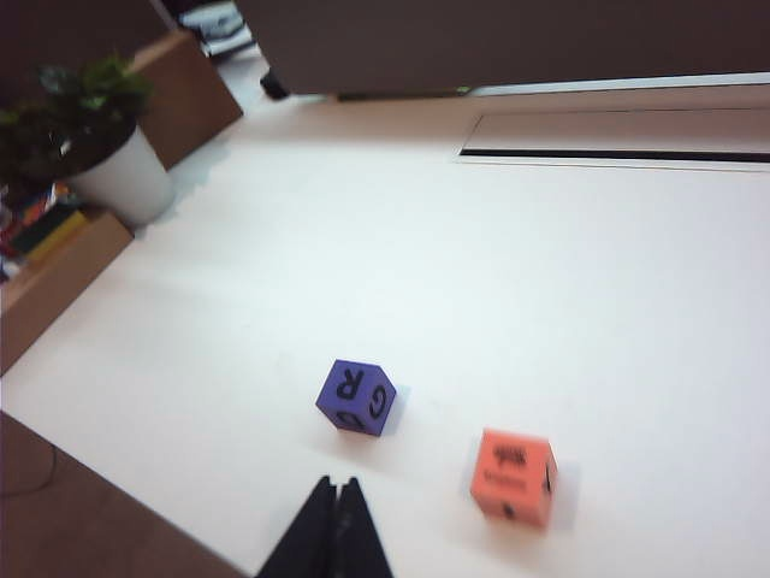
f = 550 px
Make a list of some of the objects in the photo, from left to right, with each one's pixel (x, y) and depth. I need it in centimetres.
1. brown wooden box: [30, 301], 82.2 cm
2. green potted plant: [84, 133], 86.4 cm
3. brown wooden box: [190, 102], 102.1 cm
4. purple cube: [359, 397], 49.5 cm
5. orange cube: [515, 476], 40.4 cm

